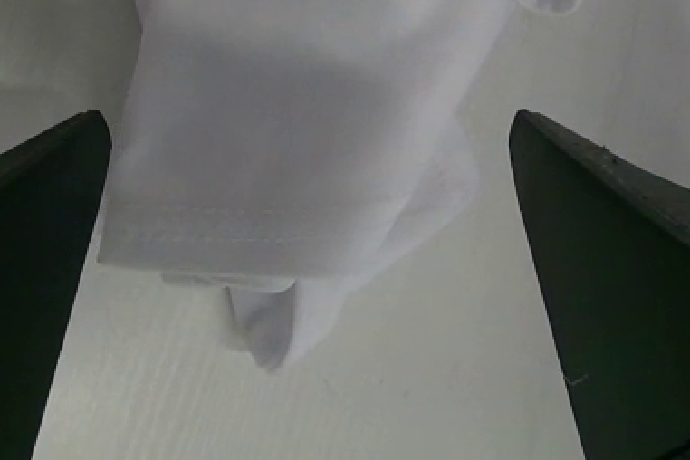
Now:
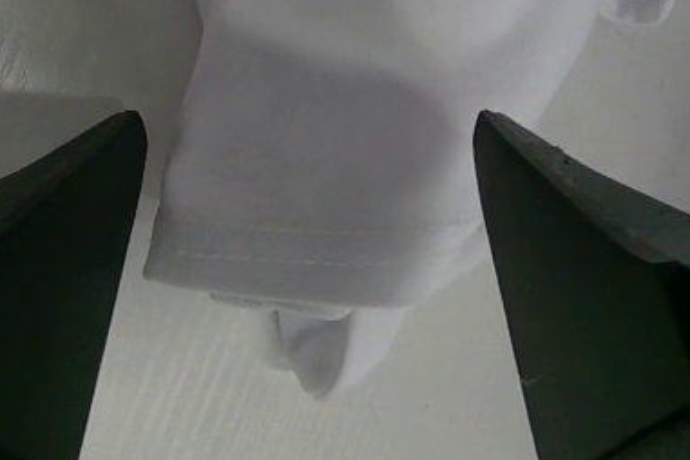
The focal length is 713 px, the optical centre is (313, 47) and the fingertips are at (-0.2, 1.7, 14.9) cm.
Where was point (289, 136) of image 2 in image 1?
[228, 124]
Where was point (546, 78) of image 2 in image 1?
[464, 65]
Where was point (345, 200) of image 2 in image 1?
[281, 181]
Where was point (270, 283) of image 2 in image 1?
[214, 260]
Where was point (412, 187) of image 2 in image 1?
[343, 166]
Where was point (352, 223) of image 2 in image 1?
[289, 202]
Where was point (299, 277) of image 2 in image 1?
[241, 254]
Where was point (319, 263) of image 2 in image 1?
[259, 240]
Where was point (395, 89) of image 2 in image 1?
[325, 77]
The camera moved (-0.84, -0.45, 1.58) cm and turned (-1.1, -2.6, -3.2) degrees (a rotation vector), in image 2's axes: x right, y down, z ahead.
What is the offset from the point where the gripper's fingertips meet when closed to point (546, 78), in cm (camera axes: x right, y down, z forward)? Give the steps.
In image 1: (464, 65)
Lens distortion: small
Corrected for the turn = (464, 65) rotated by (1.1, 2.6, 3.2) degrees = (497, 61)
Parallax in x = 497 - 546 = -49 px
Pixels from centre = 497 - 313 = 184 px
Depth = (focal length * move right - pixels from centre * move ahead) / parallax = (713 * (-0.84) - 184 * 1.58) / (-49) = (-598.92 - 290.72) / (-49) = -889.64 / (-49) = 18.2 cm
Right of the camera = (x - centre x) * depth / focal length = (546 - 313) * 18.2 / 713 = 5.9 cm
Down from the camera = (y - centre y) * depth / focal length = (78 - 47) * 18.2 / 713 = 0.8 cm
From the fingertips = (right, down, depth) - fingertips = (5.9, 0.8, 18.2) - (-0.2, 1.7, 14.9) = (6.1, -0.9, 3.3) cm
Between the fingers? no
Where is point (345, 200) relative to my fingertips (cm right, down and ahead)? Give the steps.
In image 1: (281, 181)
Lens distortion: small
Corrected for the turn = (281, 181) rotated by (1.1, 2.6, 3.2) degrees = (306, 166)
Parallax in x = 306 - 345 = -39 px
Pixels from centre = 306 - 313 = -7 px
Depth = (focal length * move right - pixels from centre * move ahead) / parallax = (713 * (-0.84) - (-7) * 1.58) / (-39) = (-598.92 - (-11.06)) / (-39) = -587.86 / (-39) = 15.1 cm
Right of the camera = (x - centre x) * depth / focal length = (345 - 313) * 15.1 / 713 = 0.7 cm
Down from the camera = (y - centre y) * depth / focal length = (200 - 47) * 15.1 / 713 = 3.2 cm
From the fingertips = (right, down, depth) - fingertips = (0.7, 3.2, 15.1) - (-0.2, 1.7, 14.9) = (0.9, 1.5, 0.2) cm
Between the fingers? maybe
